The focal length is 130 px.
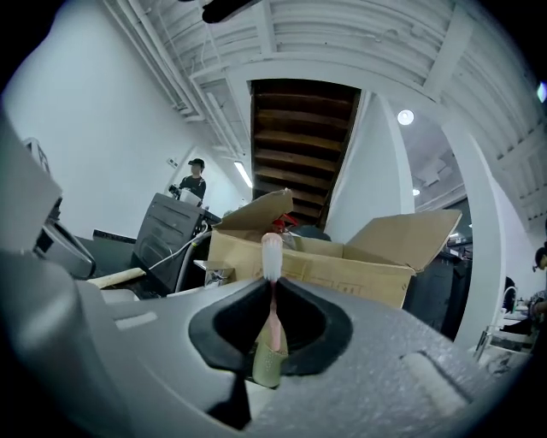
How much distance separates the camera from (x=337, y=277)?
224 mm

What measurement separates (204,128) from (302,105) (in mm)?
1847

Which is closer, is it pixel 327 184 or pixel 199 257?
pixel 199 257

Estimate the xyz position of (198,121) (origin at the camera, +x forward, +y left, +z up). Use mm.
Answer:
(1820, 1344, 1685)

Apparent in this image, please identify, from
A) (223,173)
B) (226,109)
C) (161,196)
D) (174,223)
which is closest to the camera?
(174,223)

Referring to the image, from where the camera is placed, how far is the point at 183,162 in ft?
6.259

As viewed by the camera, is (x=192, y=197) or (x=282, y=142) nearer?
(x=192, y=197)

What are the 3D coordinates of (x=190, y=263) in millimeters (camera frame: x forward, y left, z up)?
(566, 422, -238)

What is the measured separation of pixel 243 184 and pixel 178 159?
1935 millimetres

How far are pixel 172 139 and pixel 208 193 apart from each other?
1349mm

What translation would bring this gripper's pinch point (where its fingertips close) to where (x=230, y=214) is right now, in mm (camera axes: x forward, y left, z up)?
(206, 101, 57)

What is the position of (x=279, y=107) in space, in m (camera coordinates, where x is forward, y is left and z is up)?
(1.303, -0.075, 1.324)

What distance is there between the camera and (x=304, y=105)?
1.191m

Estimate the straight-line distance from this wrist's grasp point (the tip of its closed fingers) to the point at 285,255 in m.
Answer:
0.157

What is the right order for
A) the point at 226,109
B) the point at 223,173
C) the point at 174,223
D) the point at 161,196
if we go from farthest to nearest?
the point at 223,173, the point at 226,109, the point at 161,196, the point at 174,223

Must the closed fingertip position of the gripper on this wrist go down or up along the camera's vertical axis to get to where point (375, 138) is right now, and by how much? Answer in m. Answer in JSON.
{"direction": "up", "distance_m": 0.709}

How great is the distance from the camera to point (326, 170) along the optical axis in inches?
62.07

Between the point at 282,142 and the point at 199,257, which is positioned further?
the point at 282,142

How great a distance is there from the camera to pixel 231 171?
3.013 m

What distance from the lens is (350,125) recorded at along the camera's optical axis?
1143 millimetres

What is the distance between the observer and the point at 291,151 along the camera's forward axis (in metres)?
1.648

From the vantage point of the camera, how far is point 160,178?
62.76 inches

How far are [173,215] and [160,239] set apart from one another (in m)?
0.170

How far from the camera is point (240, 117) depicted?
5.159 ft

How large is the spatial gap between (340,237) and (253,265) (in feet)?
3.999

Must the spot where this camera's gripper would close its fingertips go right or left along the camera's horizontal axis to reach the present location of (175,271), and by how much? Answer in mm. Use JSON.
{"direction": "left", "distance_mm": 487}

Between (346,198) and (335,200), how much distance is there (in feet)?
1.632
